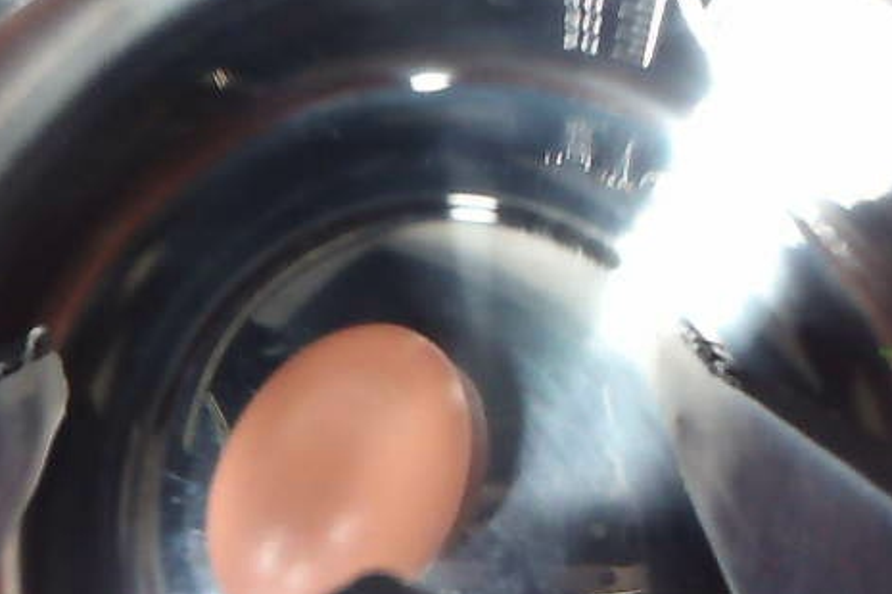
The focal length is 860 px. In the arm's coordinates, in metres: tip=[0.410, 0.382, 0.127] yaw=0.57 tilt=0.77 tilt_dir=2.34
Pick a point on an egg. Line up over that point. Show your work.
Egg: at (342, 479)
Going straight down, the gripper lands at: (379, 370)
Gap right in the image: about -0.006 m
Gap up in the image: about -0.018 m
Image right, in the arm's axes = (cos(yaw), sin(yaw)) = (cos(0.57), sin(0.57)) = (0.842, 0.540)
Image up, in the arm's axes = (-sin(yaw), cos(yaw)) = (-0.540, 0.842)
Move = gap right * image right + gap up * image up = -0.006 * (0.842, 0.540) + (-0.018) * (-0.540, 0.842) = (0.005, -0.018) m
Target = tip + move = (0.410, 0.382) + (0.005, -0.018) = (0.415, 0.364) m
Length of the move = sqrt(0.005^2 + (-0.018)^2) = 0.019 m
Lined up before the move (within 0.02 m)? 0.019 < 0.02, so yes
